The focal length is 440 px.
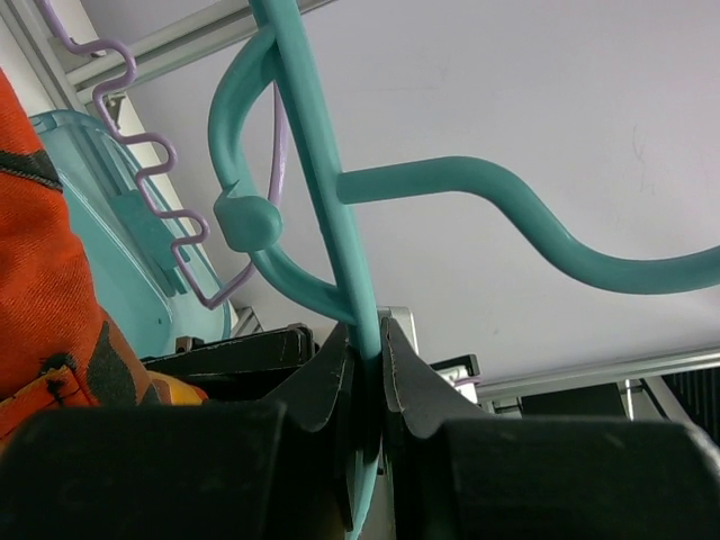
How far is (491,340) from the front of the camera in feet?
2.793

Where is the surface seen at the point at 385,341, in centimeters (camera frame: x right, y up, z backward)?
(0.5, -1.9, -11.8)

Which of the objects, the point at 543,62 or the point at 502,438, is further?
the point at 543,62

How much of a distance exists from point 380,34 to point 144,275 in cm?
49.4

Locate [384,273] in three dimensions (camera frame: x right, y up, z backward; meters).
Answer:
(0.034, -0.006, -0.819)

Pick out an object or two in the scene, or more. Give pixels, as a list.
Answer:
- hanger (321,169)

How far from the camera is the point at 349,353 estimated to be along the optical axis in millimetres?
111

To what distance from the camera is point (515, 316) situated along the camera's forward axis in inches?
32.31

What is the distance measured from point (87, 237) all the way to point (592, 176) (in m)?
0.734

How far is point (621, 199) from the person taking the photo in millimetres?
695

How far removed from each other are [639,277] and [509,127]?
0.648 meters

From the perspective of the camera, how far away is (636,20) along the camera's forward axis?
58.9 centimetres

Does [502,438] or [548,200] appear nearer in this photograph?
[502,438]

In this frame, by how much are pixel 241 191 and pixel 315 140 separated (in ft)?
0.073

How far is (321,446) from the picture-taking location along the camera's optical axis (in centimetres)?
6.4

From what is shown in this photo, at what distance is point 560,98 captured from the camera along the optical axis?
2.123ft

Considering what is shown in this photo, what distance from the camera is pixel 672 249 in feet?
2.346

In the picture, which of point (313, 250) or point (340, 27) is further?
point (313, 250)
